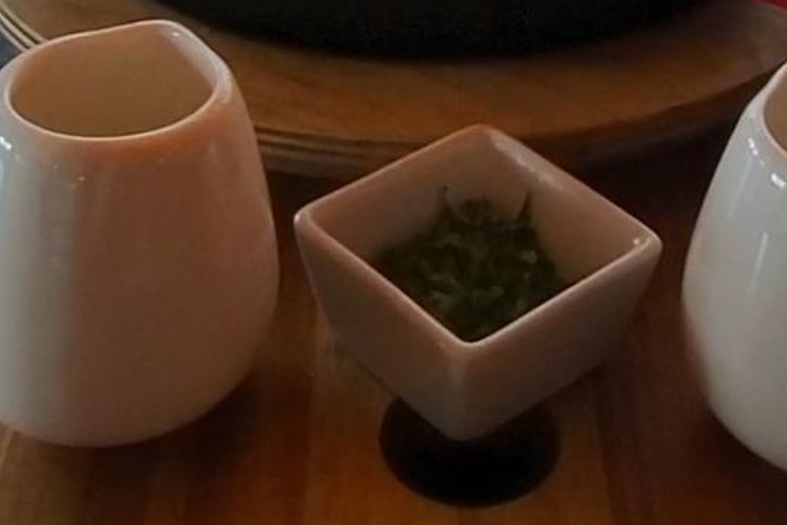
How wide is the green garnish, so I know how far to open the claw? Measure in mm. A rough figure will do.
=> 37 millimeters
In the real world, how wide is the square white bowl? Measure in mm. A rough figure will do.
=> 63 millimeters
